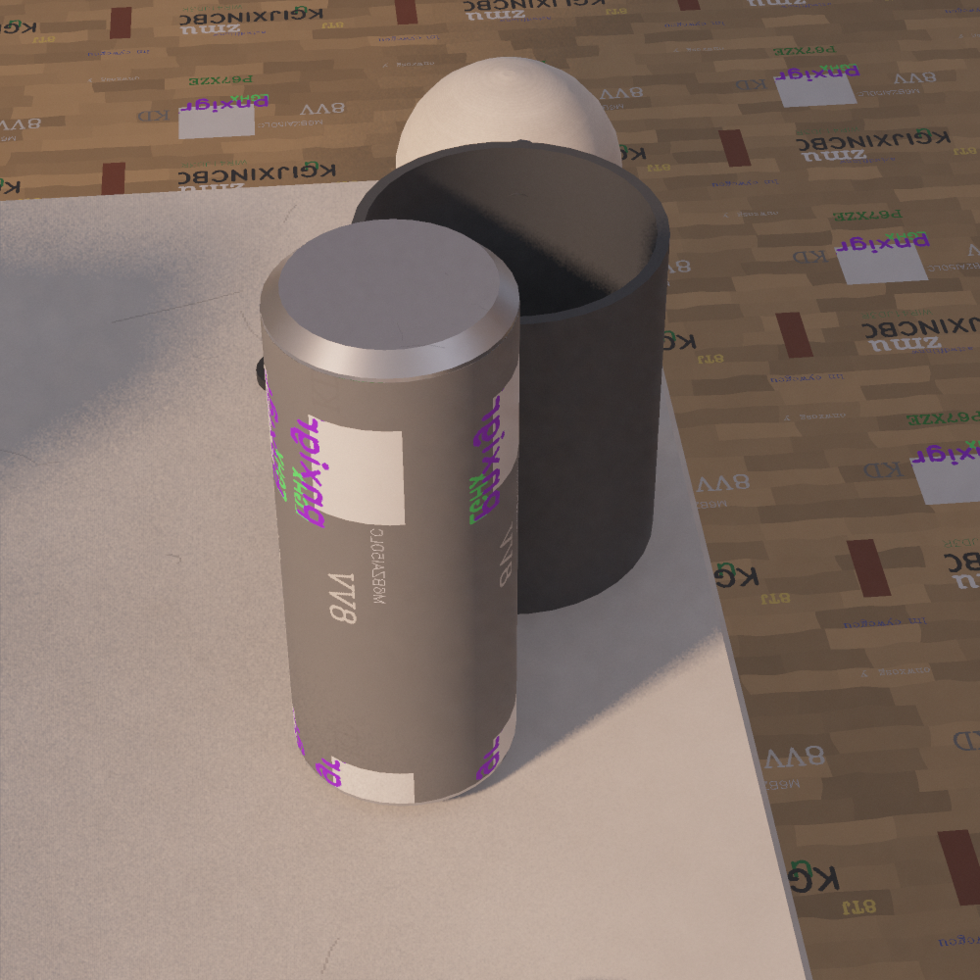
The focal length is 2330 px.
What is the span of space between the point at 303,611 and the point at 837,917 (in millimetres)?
1023

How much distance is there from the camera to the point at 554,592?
58.8 cm

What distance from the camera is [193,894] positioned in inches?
20.61

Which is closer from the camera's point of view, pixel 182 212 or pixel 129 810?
pixel 129 810

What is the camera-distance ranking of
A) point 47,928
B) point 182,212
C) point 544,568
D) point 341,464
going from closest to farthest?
point 341,464
point 47,928
point 544,568
point 182,212

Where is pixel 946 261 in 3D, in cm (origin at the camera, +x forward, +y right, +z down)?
(200.3, 39.3, -19.7)

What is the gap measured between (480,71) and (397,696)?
22.5 centimetres

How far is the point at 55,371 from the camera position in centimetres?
66.6

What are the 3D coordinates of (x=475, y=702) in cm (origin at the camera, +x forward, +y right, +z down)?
(52.4, -0.3, 4.8)

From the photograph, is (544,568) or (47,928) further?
(544,568)

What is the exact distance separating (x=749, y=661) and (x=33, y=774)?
112.8 centimetres

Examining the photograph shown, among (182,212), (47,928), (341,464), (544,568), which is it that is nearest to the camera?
(341,464)

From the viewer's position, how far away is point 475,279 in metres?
0.47

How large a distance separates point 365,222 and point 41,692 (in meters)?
0.16

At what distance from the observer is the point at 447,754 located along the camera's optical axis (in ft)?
1.74

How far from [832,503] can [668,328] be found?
0.25m

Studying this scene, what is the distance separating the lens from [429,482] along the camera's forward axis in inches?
18.66

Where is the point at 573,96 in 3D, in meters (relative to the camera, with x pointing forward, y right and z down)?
(0.663, 0.024, -0.112)

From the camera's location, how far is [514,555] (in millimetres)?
513

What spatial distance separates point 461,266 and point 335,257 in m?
0.03

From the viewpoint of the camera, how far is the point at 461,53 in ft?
7.43

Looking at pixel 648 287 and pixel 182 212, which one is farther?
pixel 182 212

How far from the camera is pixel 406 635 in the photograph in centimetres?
50.1
